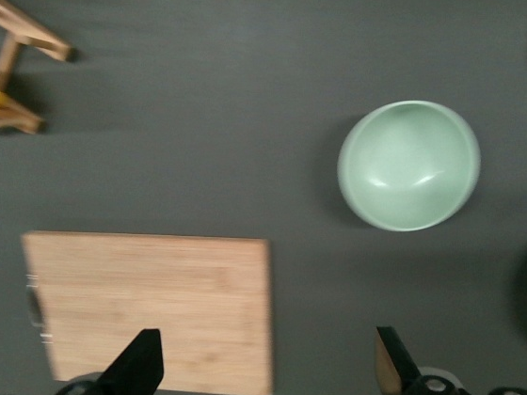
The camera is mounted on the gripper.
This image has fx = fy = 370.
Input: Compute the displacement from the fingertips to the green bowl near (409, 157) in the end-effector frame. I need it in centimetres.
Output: Right by 14.2 centimeters, up by 10.4 centimeters, forward by 25.8 centimeters.
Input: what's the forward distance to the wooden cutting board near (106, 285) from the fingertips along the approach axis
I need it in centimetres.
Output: 32.6 centimeters.
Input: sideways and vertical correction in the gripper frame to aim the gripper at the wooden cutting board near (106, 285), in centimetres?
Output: Left by 24.4 centimeters, down by 6.5 centimeters.
